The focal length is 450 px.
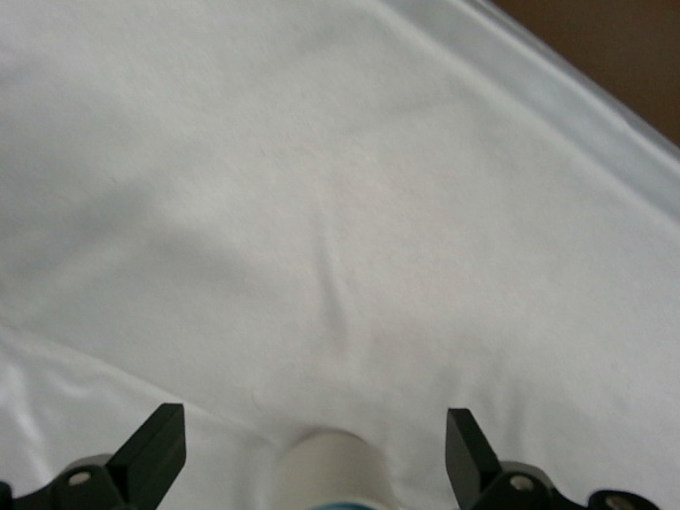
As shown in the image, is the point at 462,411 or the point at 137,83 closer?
the point at 462,411

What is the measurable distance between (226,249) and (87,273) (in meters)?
0.10

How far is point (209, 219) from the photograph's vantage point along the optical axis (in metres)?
0.31

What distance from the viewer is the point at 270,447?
330 mm

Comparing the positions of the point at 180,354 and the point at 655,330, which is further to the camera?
the point at 655,330

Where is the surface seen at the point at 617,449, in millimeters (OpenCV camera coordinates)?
(226, 159, 355)

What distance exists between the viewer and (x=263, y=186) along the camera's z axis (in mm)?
308

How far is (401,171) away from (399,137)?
2.4 centimetres

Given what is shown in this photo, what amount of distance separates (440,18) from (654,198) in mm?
209

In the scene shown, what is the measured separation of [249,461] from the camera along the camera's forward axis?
33.0cm

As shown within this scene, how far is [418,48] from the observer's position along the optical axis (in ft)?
1.00

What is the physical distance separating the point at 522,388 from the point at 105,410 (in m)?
0.31

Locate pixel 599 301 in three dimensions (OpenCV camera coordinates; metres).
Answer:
(0.200, 0.036, 0.340)

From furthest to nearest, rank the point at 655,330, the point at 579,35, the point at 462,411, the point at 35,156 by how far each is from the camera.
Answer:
the point at 655,330
the point at 579,35
the point at 35,156
the point at 462,411

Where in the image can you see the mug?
[331,468]

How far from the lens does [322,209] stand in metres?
0.31

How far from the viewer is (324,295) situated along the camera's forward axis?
1.052 feet

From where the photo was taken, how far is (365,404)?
33.3 centimetres
